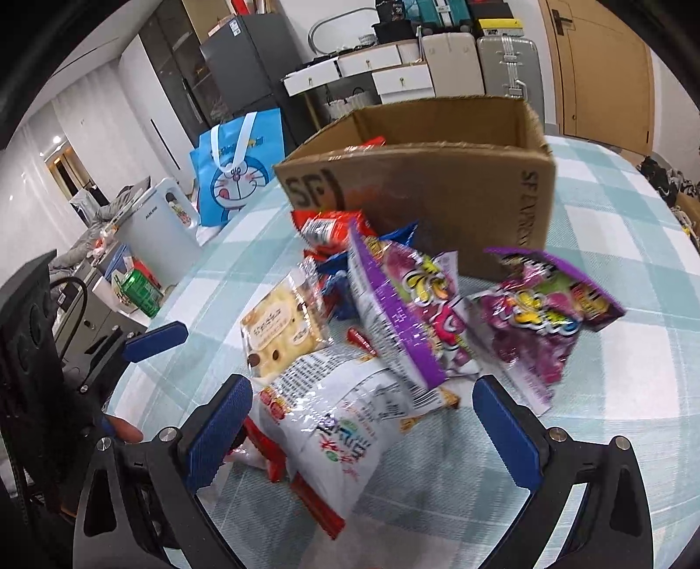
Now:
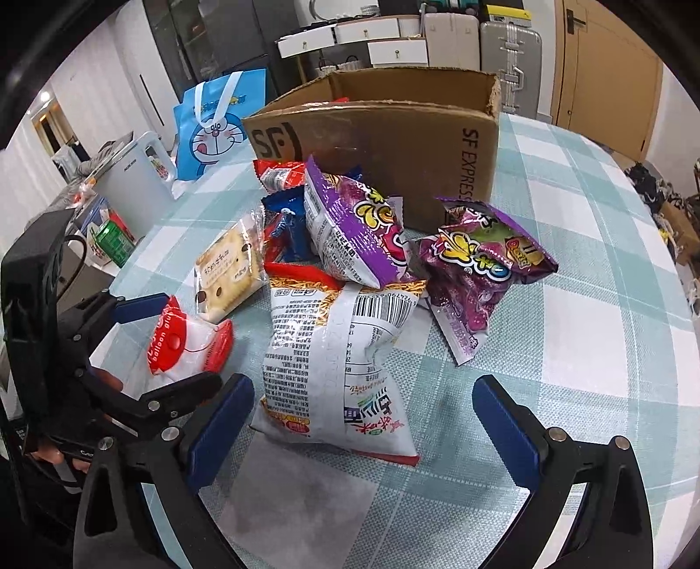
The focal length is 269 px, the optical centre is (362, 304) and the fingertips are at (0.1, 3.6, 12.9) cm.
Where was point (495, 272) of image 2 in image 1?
[566, 326]
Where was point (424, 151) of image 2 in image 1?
[481, 197]
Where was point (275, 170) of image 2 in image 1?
[317, 221]
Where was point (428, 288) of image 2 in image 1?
[495, 345]
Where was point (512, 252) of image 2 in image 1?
[579, 302]
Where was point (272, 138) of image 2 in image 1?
[309, 186]
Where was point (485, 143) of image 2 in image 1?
[545, 185]
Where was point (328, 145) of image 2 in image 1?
[375, 191]
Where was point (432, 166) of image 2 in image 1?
[489, 211]
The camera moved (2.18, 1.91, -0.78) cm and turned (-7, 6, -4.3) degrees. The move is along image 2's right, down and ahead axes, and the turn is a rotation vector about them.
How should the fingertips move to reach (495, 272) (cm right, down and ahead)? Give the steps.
In image 1: (566, 326)
Lens distortion: too large to triangulate
Depth by eye ≈ 11.6 cm
Right of the camera ≈ 6.3 cm
Down from the camera ≈ -1.5 cm
From the fingertips = (right, down, depth) − fingertips = (6.3, -1.5, 11.6) − (0.1, 3.6, 12.9) = (6.2, -5.1, -1.3) cm
Between the fingers? no
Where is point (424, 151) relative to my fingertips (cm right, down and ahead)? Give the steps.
In image 1: (481, 197)
Lens distortion: too large to triangulate
Depth by eye ≈ 13.9 cm
Right of the camera ≈ 3.7 cm
Down from the camera ≈ -9.1 cm
From the fingertips = (right, down, depth) − fingertips = (3.7, -9.1, 13.9) − (0.1, 3.6, 12.9) = (3.6, -12.7, 1.0) cm
Between the fingers? no
